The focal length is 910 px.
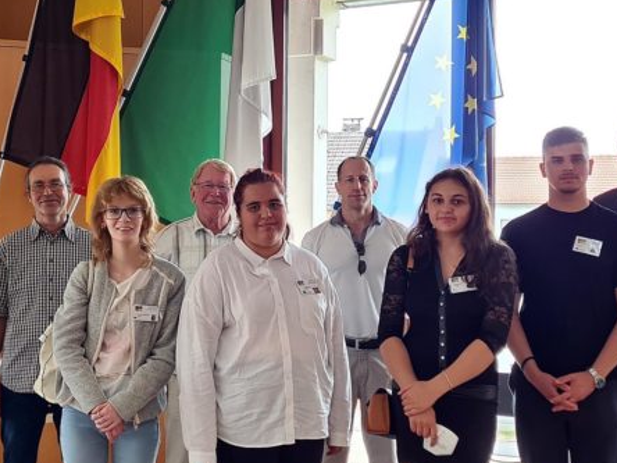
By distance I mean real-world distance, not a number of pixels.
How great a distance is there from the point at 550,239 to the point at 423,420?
694 millimetres

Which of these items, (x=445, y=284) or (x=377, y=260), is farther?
(x=377, y=260)

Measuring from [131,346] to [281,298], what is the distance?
497 millimetres

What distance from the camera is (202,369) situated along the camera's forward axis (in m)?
2.45

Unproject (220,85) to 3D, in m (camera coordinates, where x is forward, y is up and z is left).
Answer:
(4.12, 0.67, 0.40)

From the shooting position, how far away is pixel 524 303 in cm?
287

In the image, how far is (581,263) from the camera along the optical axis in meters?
2.77

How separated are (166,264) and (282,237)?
425 millimetres

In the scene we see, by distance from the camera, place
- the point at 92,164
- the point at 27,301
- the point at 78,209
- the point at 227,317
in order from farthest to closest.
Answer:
the point at 78,209 → the point at 92,164 → the point at 27,301 → the point at 227,317

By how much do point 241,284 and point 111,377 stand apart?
1.66 feet

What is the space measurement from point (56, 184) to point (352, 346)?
1.27 metres

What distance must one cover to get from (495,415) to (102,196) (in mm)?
1319

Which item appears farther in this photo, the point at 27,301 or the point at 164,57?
the point at 164,57

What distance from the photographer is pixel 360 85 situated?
4.73m

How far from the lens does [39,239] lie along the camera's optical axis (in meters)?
3.10

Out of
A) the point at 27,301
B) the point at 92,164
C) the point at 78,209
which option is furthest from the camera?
the point at 78,209

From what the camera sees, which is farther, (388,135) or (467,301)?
(388,135)

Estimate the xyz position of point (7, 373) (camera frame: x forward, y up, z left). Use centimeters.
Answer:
(300, -47, 99)

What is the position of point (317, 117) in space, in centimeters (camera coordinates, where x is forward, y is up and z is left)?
(481, 61, -5)

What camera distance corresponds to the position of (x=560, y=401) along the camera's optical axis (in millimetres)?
2710

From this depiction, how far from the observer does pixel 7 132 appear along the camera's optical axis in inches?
149

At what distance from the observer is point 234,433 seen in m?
2.45

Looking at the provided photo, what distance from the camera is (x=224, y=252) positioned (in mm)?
2570
